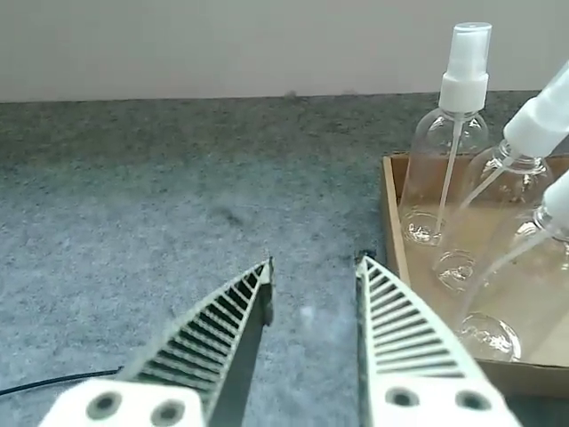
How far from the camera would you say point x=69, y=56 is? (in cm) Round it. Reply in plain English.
Point x=69, y=56 lies at roughly 42 cm from the camera.
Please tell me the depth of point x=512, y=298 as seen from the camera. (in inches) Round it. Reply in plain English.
In camera coordinates, point x=512, y=298 has a depth of 10 in.
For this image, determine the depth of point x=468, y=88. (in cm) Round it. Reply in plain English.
The range from the camera to point x=468, y=88 is 20 cm.
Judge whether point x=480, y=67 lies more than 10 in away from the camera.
no
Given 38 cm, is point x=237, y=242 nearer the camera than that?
yes
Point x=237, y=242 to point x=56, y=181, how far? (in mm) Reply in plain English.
The 3D distance between point x=237, y=242 and point x=56, y=181 comes to 183 mm.
